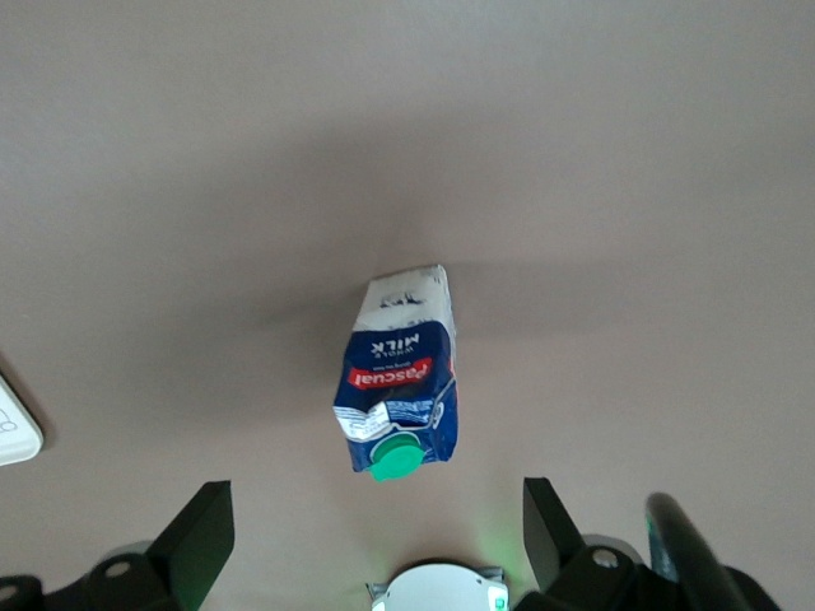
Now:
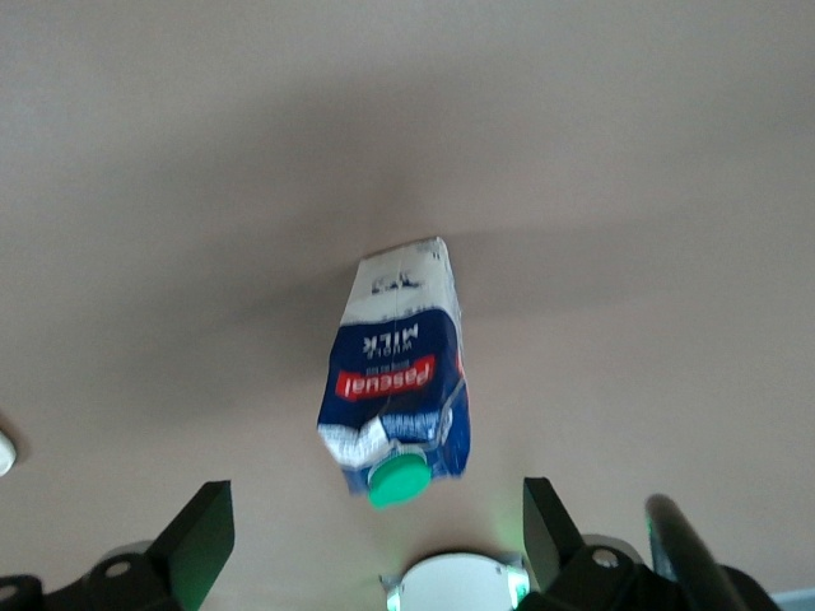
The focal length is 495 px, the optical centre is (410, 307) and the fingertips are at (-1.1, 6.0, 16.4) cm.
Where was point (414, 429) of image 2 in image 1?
[412, 413]
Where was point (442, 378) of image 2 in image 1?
[436, 375]
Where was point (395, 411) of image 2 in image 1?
[397, 398]
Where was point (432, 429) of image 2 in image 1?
[426, 414]
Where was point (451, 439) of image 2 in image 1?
[441, 428]
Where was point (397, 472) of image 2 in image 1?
[396, 450]
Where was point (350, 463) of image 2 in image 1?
[358, 439]
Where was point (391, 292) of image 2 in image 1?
[397, 307]
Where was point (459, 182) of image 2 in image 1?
[460, 219]
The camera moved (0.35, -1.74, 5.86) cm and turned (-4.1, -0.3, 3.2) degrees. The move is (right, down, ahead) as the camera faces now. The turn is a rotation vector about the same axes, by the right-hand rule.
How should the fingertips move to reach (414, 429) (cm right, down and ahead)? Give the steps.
In image 1: (412, 413)
Lens distortion: small
With the camera's turn undone = (412, 413) rotated by (4.1, 0.3, -3.2) degrees = (419, 376)
Shift in y = 376 - 429 = -53 px
Pixels from centre = 376 - 307 = 69 px
Depth = (focal length × move down - pixels from centre × move ahead) / shift = (495 × (-1.74) - 69 × 5.86) / (-53) = (-861.3 - 404.34) / (-53) = -1265.64 / (-53) = 23.9 cm
Right of the camera = (x - centre x) × depth / focal length = (414 - 410) × 23.9 / 495 = 0.2 cm
Down from the camera = (y - centre y) × depth / focal length = (429 - 307) × 23.9 / 495 = 5.9 cm
Offset = (right, down, depth) - fingertips = (0.2, 5.9, 23.9) - (-1.1, 6.0, 16.4) = (1.3, -0.1, 7.5) cm
Would the fingertips close on that exact spot? no
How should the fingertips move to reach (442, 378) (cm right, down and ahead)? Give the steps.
In image 1: (436, 375)
Lens distortion: small
With the camera's turn undone = (436, 375) rotated by (4.1, 0.3, -3.2) degrees = (441, 338)
Shift in y = 338 - 378 = -40 px
Pixels from centre = 338 - 307 = 31 px
Depth = (focal length × move down - pixels from centre × move ahead) / shift = (495 × (-1.74) - 31 × 5.86) / (-40) = (-861.3 - 181.66) / (-40) = -1042.96 / (-40) = 26.1 cm
Right of the camera = (x - centre x) × depth / focal length = (442 - 410) × 26.1 / 495 = 1.7 cm
Down from the camera = (y - centre y) × depth / focal length = (378 - 307) × 26.1 / 495 = 3.7 cm
Offset = (right, down, depth) - fingertips = (1.7, 3.7, 26.1) - (-1.1, 6.0, 16.4) = (2.8, -2.3, 9.7) cm
Would the fingertips close on that exact spot? no
